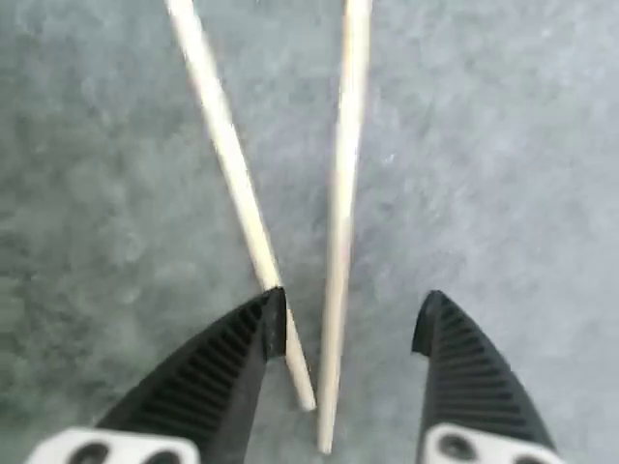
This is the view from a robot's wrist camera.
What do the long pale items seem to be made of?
Light wood or bamboo
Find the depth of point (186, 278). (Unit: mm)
146 mm
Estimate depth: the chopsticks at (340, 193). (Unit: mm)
170 mm
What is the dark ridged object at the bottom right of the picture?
It is one of the gripper's fingers.
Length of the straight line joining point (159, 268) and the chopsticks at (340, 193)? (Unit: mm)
72 mm
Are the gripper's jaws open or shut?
The gripper's jaws are open, with a gap between them.
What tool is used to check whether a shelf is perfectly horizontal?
A spirit level
